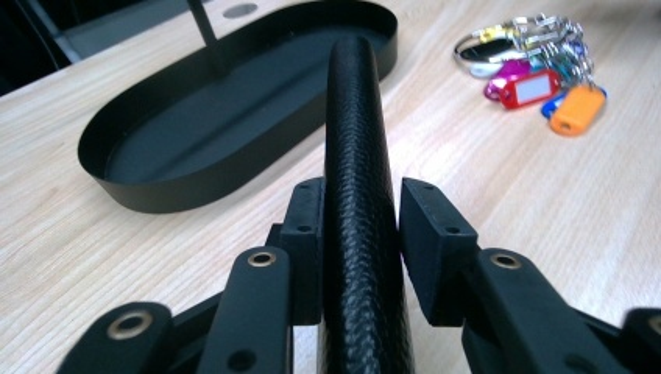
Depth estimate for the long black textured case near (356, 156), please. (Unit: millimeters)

I'd say 112 mm.

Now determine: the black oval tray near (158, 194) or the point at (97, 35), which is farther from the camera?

It would be the point at (97, 35).

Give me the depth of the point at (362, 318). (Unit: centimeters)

That's 7.7 cm.

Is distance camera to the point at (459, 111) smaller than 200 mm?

no

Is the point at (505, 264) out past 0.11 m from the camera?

no

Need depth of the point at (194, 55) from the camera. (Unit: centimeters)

It's 32.0 cm away.

